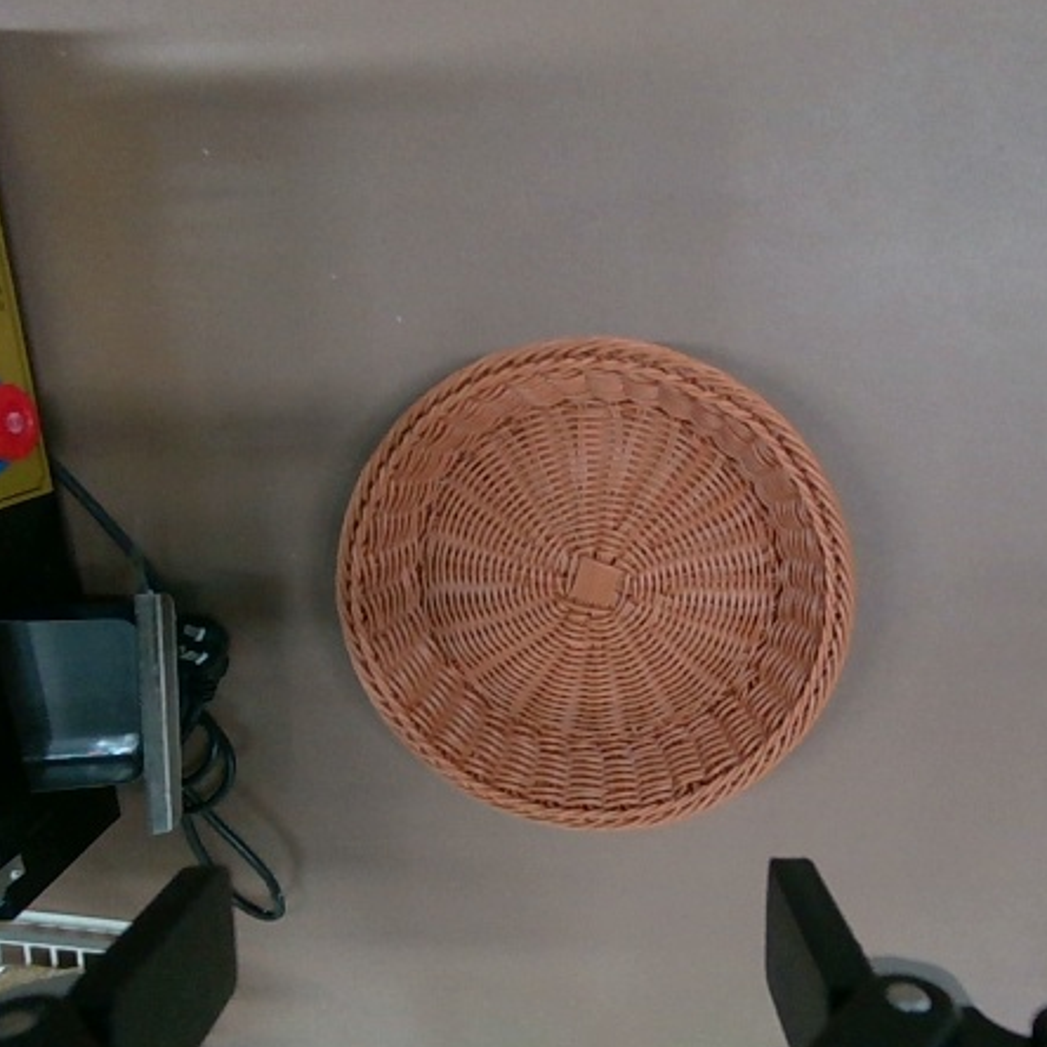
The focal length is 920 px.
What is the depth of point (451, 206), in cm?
51.1
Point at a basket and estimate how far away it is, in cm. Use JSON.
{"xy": [597, 590], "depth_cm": 56.2}
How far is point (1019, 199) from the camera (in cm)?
49.7
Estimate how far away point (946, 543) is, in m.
0.555
